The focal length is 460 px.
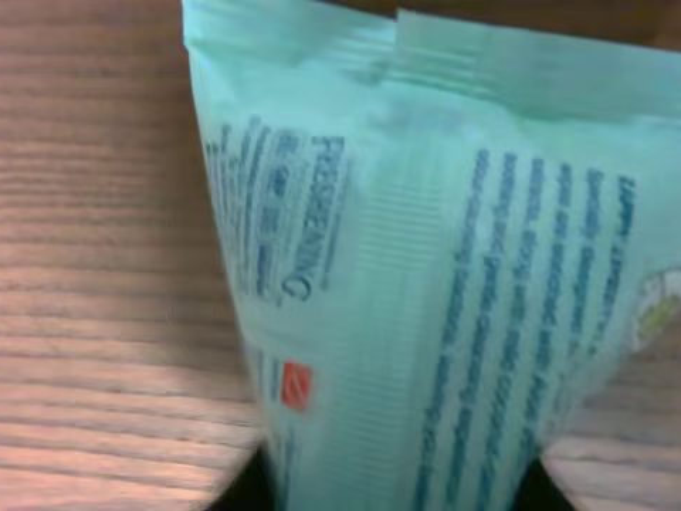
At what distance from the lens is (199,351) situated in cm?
10.9

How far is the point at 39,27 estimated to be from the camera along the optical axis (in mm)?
94

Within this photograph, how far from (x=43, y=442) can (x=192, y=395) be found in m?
0.05

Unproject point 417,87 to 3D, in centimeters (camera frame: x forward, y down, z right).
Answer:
(8.7, -3.2, 1.5)

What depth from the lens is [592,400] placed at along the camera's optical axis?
0.320 ft

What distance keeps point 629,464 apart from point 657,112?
0.08m

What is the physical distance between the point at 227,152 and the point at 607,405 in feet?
0.31

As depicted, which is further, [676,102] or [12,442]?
[12,442]

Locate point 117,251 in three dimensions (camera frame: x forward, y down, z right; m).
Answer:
(0.105, -0.001, -0.051)

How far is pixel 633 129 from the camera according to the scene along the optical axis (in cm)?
8.4

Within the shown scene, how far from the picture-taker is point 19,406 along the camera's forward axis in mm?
121

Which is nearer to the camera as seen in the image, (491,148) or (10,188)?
(491,148)

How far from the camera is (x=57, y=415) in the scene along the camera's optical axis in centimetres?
12.0

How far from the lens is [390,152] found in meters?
0.09

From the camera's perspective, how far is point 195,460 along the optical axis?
0.386ft

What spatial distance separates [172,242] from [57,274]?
3.1 cm

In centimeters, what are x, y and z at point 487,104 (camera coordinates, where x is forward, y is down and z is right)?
(8.6, -2.8, 2.8)

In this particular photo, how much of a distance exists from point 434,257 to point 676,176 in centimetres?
4.8

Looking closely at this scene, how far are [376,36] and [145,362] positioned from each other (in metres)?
0.09

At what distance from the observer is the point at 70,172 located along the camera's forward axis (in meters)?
0.10
